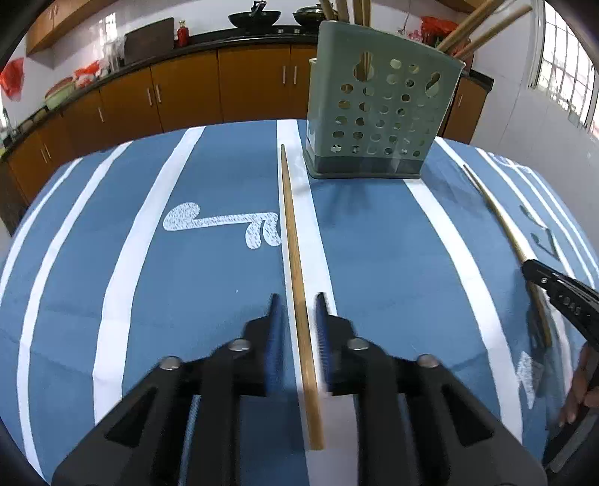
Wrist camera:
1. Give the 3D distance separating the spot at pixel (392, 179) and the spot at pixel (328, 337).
190 millimetres
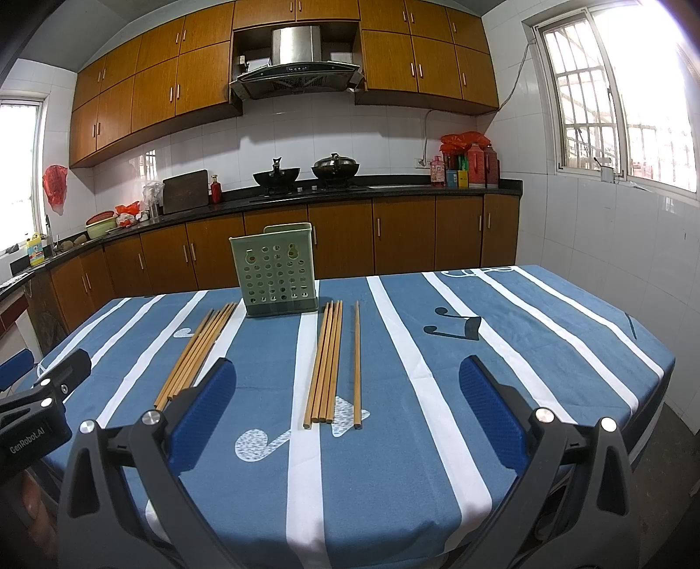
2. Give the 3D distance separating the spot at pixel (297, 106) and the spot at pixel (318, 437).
2152 millimetres
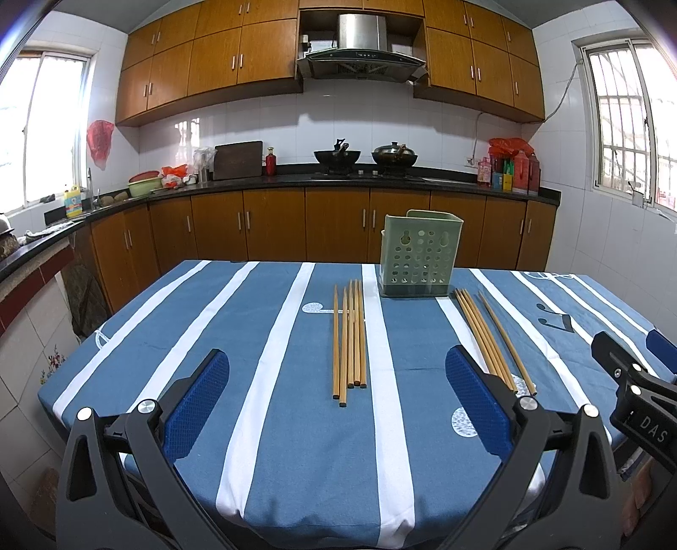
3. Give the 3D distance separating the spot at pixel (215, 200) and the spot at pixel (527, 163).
2280 millimetres
